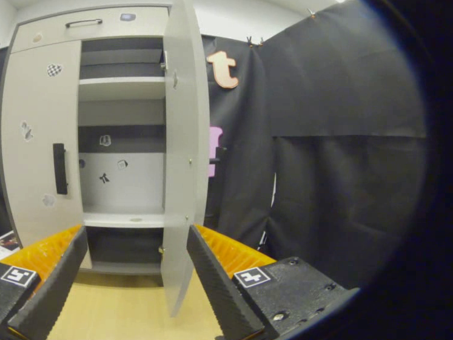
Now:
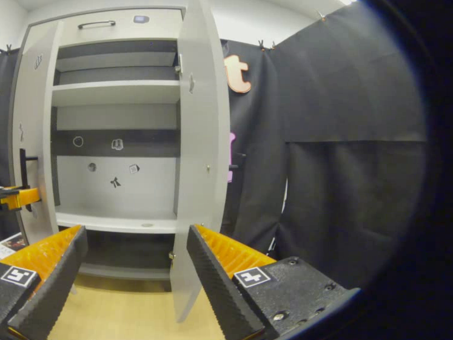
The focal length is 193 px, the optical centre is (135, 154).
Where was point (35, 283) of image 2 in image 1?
on the gripper
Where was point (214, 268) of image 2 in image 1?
on the gripper
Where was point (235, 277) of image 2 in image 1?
on the gripper
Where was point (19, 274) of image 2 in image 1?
on the gripper
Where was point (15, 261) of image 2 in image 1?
on the gripper
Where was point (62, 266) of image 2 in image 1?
on the gripper
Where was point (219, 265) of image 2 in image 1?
on the gripper
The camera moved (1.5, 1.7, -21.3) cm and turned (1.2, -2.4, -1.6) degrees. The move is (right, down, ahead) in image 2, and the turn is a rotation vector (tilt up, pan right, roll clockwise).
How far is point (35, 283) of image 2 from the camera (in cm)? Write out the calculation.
Same point in image 1: it moves with the camera, so can't triangulate
Estimated depth ~ 5.7 cm
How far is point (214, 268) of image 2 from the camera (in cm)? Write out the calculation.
Same point in image 1: it moves with the camera, so can't triangulate
Estimated depth ~ 7.8 cm
